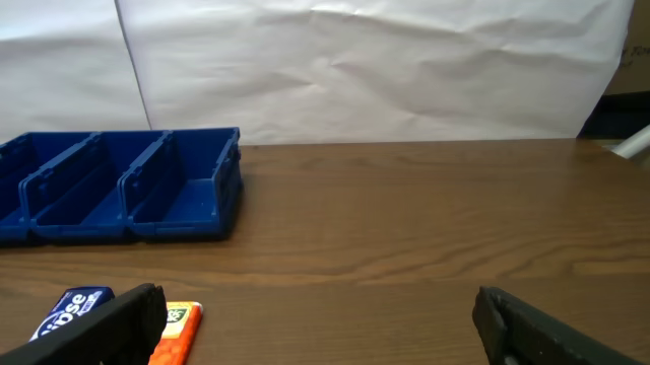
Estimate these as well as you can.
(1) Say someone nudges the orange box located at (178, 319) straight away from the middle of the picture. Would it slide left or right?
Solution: left
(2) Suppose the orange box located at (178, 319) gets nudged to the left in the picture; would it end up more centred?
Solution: no
